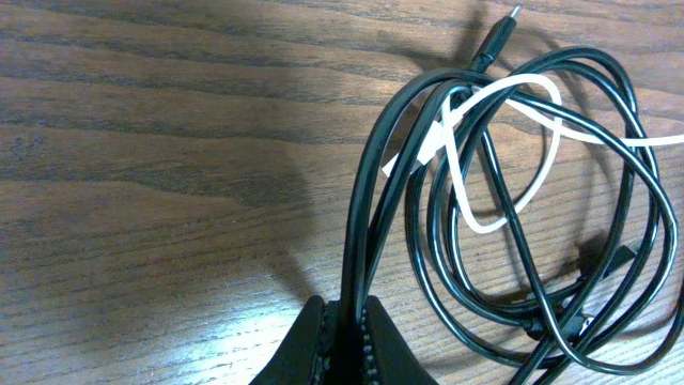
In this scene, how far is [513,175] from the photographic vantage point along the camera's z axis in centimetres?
15.8

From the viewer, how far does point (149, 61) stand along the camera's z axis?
106 mm

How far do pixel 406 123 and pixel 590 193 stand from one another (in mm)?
113

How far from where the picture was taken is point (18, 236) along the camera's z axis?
95 mm

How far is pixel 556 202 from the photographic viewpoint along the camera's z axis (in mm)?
168

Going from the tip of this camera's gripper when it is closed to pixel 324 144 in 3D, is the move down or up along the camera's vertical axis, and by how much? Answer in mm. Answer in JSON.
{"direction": "up", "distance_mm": 51}

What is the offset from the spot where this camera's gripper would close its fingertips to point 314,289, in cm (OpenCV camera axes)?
(-1.0, 0.1, 2.9)

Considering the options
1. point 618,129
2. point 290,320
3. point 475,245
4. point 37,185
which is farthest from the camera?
point 618,129

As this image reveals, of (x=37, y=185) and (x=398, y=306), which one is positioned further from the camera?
(x=398, y=306)

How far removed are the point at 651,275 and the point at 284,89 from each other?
21.5cm

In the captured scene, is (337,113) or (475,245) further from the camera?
(475,245)

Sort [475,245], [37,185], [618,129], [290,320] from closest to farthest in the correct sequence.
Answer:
[37,185]
[290,320]
[475,245]
[618,129]

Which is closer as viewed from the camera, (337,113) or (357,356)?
(357,356)

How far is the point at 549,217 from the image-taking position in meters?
0.17

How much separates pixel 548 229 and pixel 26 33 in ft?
0.68

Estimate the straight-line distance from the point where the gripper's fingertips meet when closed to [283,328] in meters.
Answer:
0.04

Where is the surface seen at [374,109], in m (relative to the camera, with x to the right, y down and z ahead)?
(0.011, -0.032, 0.133)

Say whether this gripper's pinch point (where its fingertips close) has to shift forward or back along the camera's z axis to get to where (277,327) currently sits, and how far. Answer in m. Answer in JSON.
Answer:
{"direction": "forward", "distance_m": 0.025}

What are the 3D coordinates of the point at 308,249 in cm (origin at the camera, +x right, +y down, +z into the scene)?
(-1.3, 2.0, 12.4)

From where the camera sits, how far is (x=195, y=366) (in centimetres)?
11.1

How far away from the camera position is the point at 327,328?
8.0 centimetres

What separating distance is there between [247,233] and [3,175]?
0.219ft

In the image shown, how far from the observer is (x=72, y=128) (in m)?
0.10

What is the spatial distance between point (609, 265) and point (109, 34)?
22.9cm

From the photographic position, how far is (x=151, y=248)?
10.6 centimetres

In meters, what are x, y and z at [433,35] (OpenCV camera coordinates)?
(0.037, -0.065, 0.142)

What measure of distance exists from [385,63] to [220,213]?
8.3 centimetres
